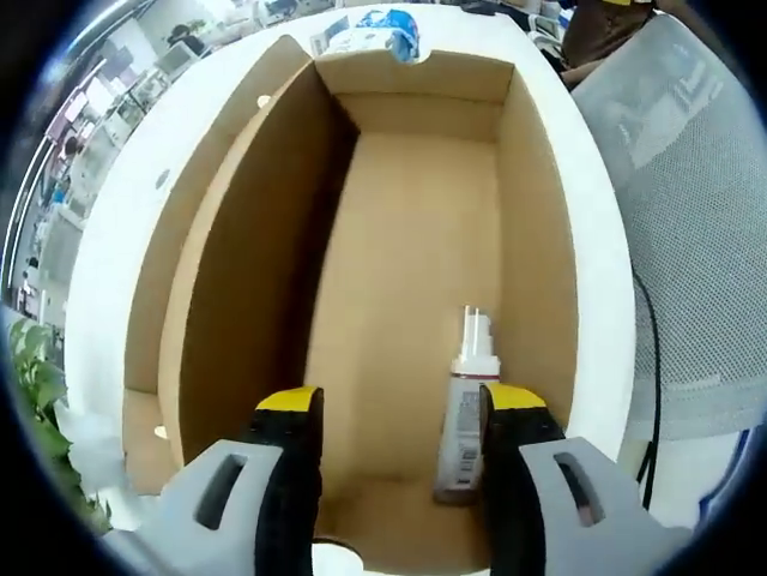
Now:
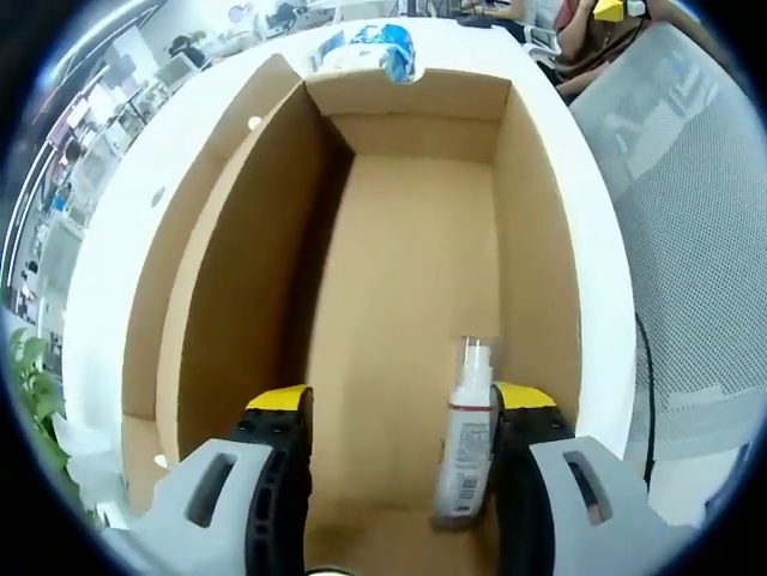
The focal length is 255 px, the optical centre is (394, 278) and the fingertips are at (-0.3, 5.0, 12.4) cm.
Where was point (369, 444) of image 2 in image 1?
[372, 414]
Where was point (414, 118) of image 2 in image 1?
[418, 97]
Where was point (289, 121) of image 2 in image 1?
[296, 100]
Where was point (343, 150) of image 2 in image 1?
[349, 128]
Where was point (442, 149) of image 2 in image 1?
[446, 128]
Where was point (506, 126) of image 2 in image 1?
[508, 108]
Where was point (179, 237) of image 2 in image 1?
[184, 216]
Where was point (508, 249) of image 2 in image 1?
[510, 224]
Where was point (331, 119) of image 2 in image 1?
[338, 98]
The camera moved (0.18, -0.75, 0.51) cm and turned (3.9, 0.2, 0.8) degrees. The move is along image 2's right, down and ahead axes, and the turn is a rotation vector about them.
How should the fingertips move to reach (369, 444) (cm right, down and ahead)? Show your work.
Same point in image 1: (372, 414)
Lens distortion: too large to triangulate
Estimated depth ≈ 13.8 cm
Right of the camera ≈ -1.6 cm
Down from the camera ≈ 10.7 cm
From the fingertips = (right, down, depth) - fingertips = (-1.6, 10.7, 13.8) - (-0.3, 5.0, 12.4) = (-1.3, 5.7, 1.4) cm
Is that point where the fingertips would close? no
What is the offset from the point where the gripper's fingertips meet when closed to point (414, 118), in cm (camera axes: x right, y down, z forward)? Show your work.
Same point in image 1: (418, 97)
Lens distortion: too large to triangulate
Estimated depth ≈ 16.8 cm
Right of the camera ≈ 1.5 cm
Down from the camera ≈ -12.3 cm
From the fingertips = (right, down, depth) - fingertips = (1.5, -12.3, 16.8) - (-0.3, 5.0, 12.4) = (1.8, -17.3, 4.4) cm
Is that point where the fingertips would close? no
